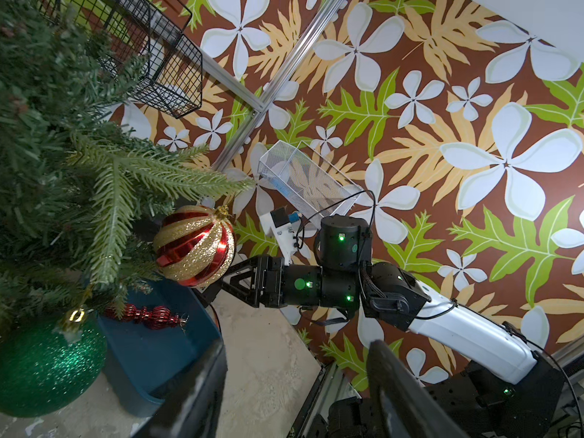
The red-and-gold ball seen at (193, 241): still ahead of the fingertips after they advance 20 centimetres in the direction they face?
No
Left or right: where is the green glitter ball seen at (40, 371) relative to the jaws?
left
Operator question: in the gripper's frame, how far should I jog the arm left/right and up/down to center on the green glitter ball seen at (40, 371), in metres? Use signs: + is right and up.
-0.152, -0.054
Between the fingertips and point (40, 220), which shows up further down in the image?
The fingertips
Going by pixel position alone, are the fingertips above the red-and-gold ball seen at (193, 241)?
No
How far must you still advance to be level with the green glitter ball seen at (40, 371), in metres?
0.028
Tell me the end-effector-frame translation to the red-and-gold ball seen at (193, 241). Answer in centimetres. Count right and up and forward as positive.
-9.1, -2.6, 11.9
